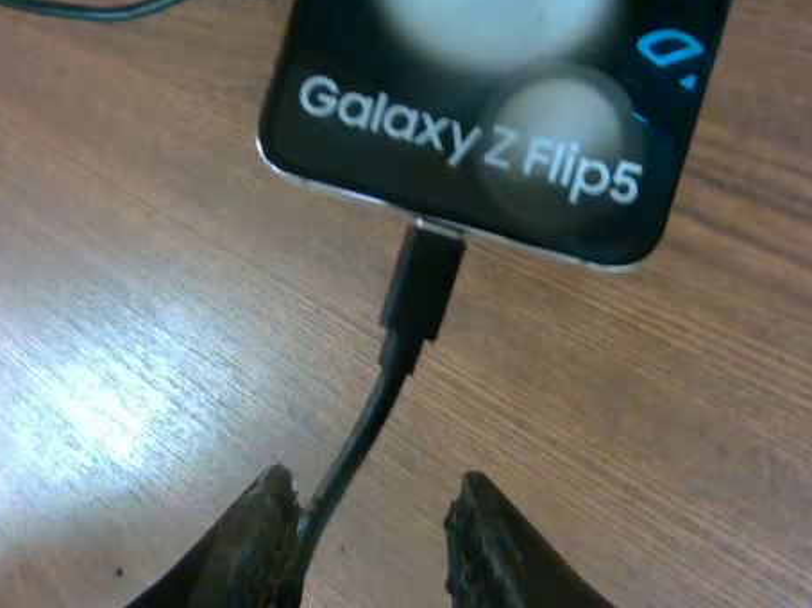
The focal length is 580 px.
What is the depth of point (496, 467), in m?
0.188
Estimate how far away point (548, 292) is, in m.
0.187
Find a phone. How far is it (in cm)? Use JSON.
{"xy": [492, 90], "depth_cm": 9.8}
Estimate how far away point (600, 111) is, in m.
0.097
